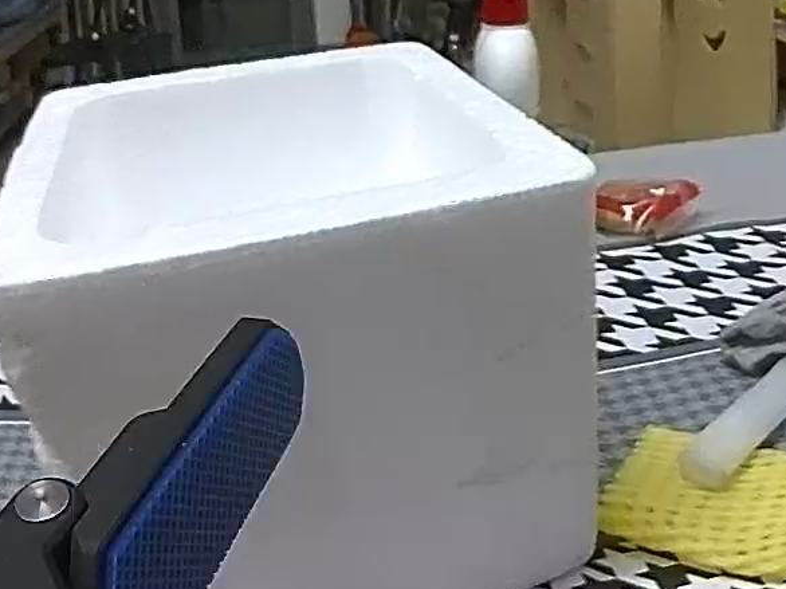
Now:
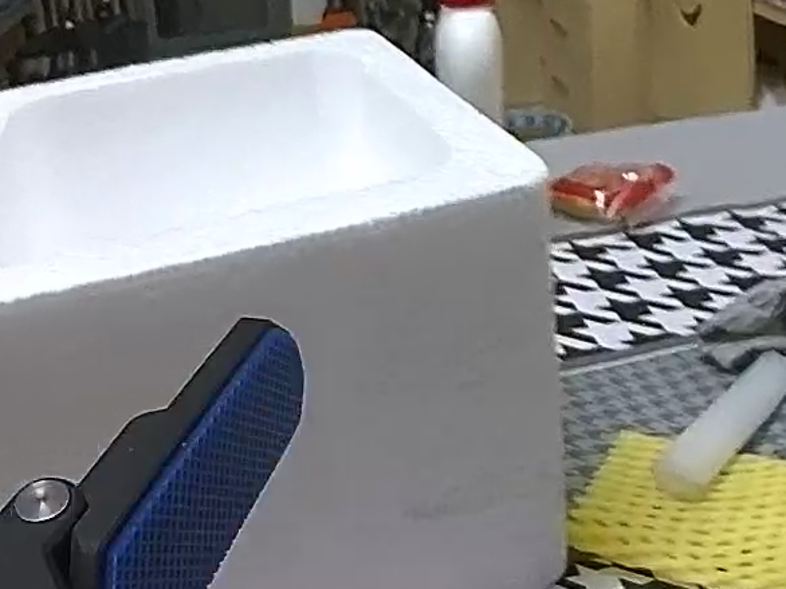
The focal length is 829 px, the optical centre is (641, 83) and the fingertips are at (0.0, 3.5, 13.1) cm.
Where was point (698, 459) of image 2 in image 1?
[720, 452]
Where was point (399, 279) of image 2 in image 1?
[456, 264]
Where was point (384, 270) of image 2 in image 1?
[442, 255]
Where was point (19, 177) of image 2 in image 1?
[90, 166]
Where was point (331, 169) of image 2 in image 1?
[389, 164]
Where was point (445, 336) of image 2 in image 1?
[495, 319]
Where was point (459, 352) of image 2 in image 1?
[506, 335]
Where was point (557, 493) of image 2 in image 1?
[590, 476]
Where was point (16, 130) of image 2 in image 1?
[83, 123]
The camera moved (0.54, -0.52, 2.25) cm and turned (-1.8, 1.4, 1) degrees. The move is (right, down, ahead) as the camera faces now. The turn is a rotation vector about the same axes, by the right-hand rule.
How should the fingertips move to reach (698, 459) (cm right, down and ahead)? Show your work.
Same point in image 1: (720, 452)
Lens distortion: large, but it mostly cancels out here
With the camera's turn undone = (720, 452) rotated by (1.8, -1.4, -1) degrees = (705, 419)
Disparity in y = 419 - 459 = -40 px
Pixels from centre = 419 - 83 = 336 px
Depth = (focal length * move down - pixels from centre * move ahead) / disparity = (829 * (-0.52) - 336 * 2.25) / (-40) = (-431.08 - 756) / (-40) = -1187.08 / (-40) = 29.7 cm
Right of the camera ~ 2.2 cm
Down from the camera ~ 14.6 cm
From the fingertips = (right, down, depth) - fingertips = (2.2, 14.6, 29.7) - (0.0, 3.5, 13.1) = (2.2, 11.1, 16.6) cm
Between the fingers? no
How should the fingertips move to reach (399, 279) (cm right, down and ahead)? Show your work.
Same point in image 1: (456, 264)
Lens distortion: too large to triangulate
Estimated depth ~ 18.4 cm
Right of the camera ~ -5.7 cm
Down from the camera ~ 4.6 cm
From the fingertips = (right, down, depth) - fingertips = (-5.7, 4.6, 18.4) - (0.0, 3.5, 13.1) = (-5.7, 1.1, 5.3) cm
Between the fingers? no
